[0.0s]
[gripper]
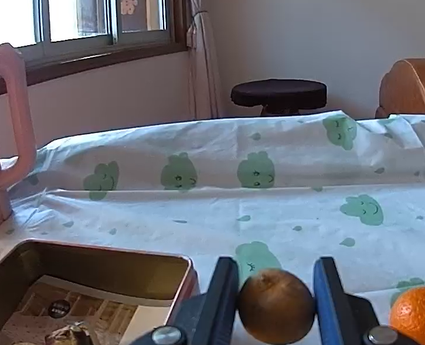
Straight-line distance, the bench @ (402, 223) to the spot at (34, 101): 133.6 cm.
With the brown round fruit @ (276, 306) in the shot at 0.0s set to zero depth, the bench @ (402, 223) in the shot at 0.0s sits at 20.4 cm.
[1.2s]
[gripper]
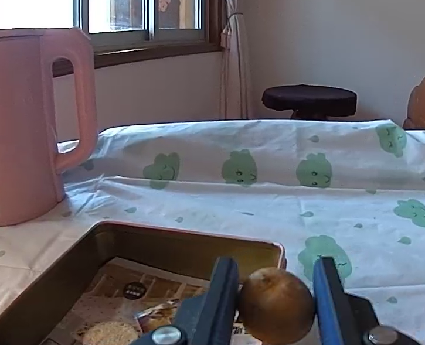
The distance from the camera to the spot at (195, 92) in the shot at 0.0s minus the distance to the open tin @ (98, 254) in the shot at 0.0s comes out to 216.8 cm.
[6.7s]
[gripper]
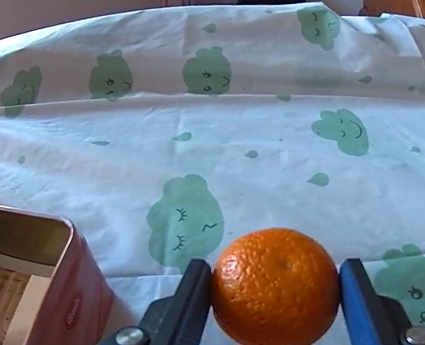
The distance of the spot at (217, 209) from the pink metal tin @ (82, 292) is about 9.5 cm.
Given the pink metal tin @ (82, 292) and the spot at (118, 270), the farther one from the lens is the spot at (118, 270).
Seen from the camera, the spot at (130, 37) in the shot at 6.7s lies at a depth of 32.6 cm.
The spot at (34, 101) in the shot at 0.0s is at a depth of 125.5 cm.
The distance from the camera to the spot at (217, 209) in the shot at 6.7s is 20.6 cm.
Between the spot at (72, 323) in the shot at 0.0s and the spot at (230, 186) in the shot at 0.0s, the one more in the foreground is the spot at (72, 323) in the shot at 0.0s.
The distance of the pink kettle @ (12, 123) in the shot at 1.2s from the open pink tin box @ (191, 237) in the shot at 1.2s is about 24.9 cm.
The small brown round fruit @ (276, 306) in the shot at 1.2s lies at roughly 10.3 cm from the camera.
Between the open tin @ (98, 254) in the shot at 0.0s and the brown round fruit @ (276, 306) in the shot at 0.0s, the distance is 17.2 cm.
